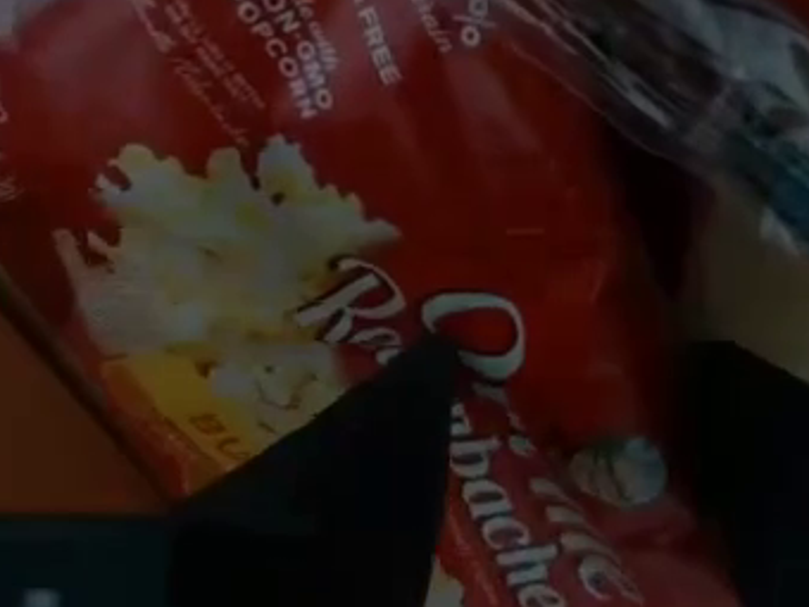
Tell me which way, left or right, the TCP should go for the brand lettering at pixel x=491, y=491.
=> Left
